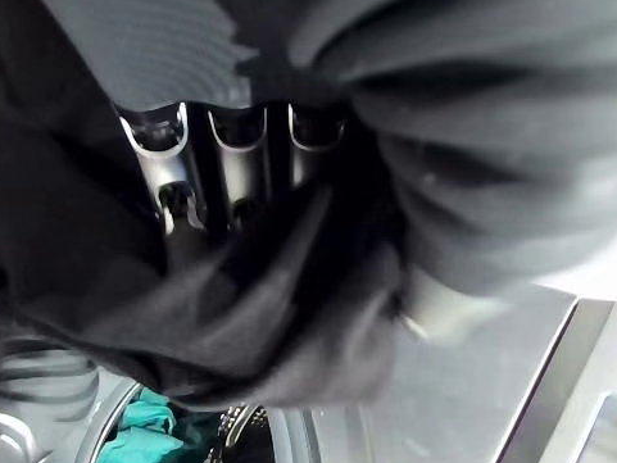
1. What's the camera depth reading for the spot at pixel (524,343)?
That's 0.24 meters.
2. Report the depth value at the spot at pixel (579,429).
Somewhere near 0.21 meters.
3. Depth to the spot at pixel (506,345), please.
0.24 meters or so.
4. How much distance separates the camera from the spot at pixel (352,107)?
Close to 0.09 meters.
